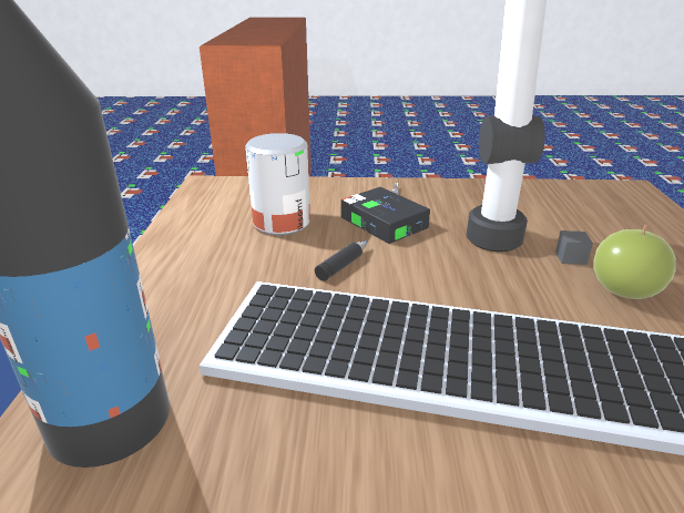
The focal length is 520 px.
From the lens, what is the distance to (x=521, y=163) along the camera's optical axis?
57.7 cm

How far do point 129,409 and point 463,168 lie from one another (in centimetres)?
248.5

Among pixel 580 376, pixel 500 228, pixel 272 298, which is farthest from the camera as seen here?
pixel 500 228

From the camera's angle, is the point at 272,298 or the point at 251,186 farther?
the point at 251,186

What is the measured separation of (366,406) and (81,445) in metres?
0.202

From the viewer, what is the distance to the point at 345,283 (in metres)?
0.560

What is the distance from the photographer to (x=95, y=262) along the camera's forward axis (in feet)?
0.983

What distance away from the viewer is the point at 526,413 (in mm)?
381

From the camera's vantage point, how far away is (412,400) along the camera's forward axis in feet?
1.299

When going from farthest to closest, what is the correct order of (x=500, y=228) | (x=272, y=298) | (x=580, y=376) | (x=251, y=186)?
(x=251, y=186), (x=500, y=228), (x=272, y=298), (x=580, y=376)

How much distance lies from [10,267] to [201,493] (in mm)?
183

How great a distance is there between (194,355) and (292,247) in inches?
8.12

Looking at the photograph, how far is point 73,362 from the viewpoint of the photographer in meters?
0.316

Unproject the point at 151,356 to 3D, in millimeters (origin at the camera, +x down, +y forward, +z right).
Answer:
(69, 365, -133)

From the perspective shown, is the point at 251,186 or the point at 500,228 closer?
the point at 500,228

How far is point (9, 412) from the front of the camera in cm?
40.3

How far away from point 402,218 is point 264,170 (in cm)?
17.5

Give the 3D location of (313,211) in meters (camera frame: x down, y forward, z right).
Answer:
(-0.062, 0.717, -0.040)

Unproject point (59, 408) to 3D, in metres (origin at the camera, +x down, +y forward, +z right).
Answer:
(0.096, 0.331, -0.179)

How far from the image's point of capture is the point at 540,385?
0.403 meters

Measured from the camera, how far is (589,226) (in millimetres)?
674

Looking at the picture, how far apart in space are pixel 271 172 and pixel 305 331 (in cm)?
22.8

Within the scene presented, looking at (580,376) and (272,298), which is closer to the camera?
(580,376)
